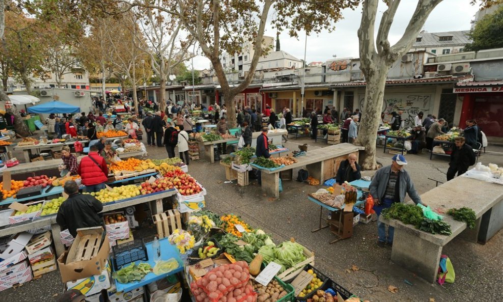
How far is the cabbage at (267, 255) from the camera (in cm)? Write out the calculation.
Opposite edges: (267, 245), (268, 263)
True size: about 25.8 cm
Apparent size = sqrt((268 - 267)^2 + (263 - 245)^2) = 18 px
Focal length: about 260 px
Distance from the camera = focal length * true size / apparent size = 260 * 25.8 / 18 = 372.7 cm
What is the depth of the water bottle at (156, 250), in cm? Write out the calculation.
Opposite edges: (155, 237), (157, 262)
True size: about 38.6 cm
Apparent size = sqrt((157 - 155)^2 + (262 - 237)^2) = 25 px
Distance from the camera = focal length * true size / apparent size = 260 * 38.6 / 25 = 401.4 cm
